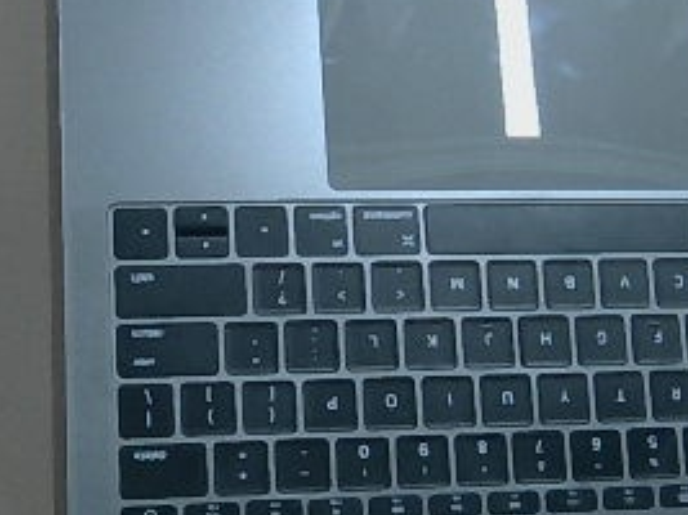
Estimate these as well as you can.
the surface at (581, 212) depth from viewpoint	40.4 centimetres
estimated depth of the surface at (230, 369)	36.8 centimetres
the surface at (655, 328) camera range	39.9 centimetres
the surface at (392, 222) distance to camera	39.0 centimetres
